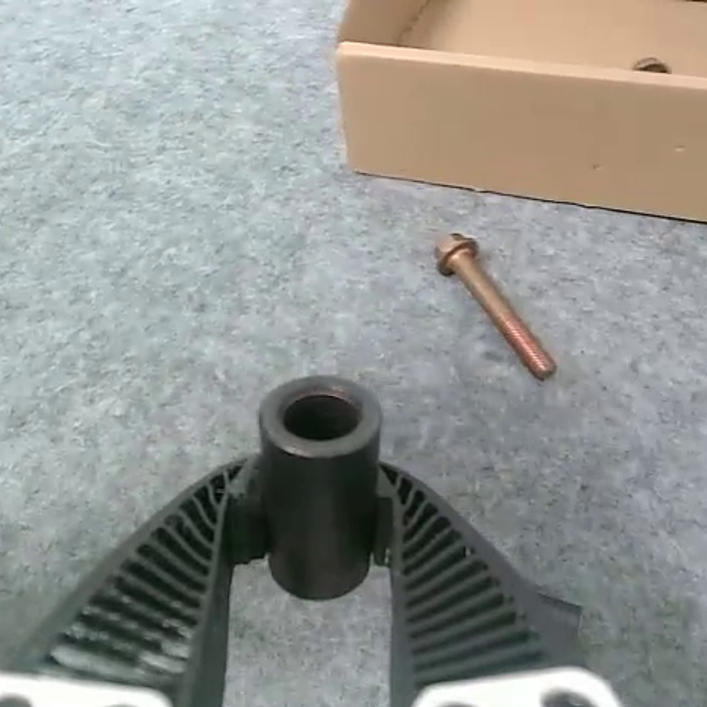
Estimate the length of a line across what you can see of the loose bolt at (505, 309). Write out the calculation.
Actual span ≈ 7.1 cm
Edge pixels: (443, 240), (554, 363)
Span in pixels = √((554 - 443)² + (363 - 240)²) = 166 px
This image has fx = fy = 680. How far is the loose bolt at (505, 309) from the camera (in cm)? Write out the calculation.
Depth = focal length · actual span / span in pixels = 680 · 7.1 / 166 = 29.1 cm
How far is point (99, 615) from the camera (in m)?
0.086
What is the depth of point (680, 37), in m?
0.385
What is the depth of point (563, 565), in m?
0.232
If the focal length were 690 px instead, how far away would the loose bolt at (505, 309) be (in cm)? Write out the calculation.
Depth = focal length · actual span / span in pixels = 690 · 7.1 / 166 = 29.5 cm
